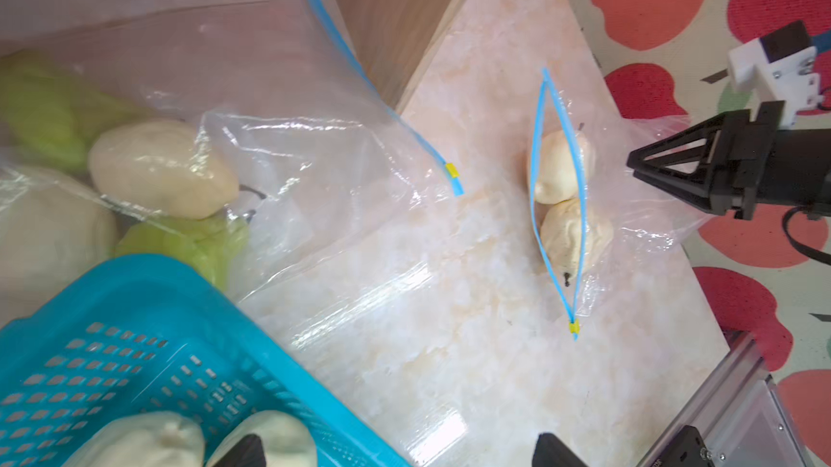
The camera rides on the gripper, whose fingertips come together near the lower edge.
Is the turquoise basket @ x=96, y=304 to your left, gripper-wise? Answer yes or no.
Yes.
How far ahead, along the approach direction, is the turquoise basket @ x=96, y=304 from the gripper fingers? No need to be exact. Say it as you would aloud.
Seven centimetres.
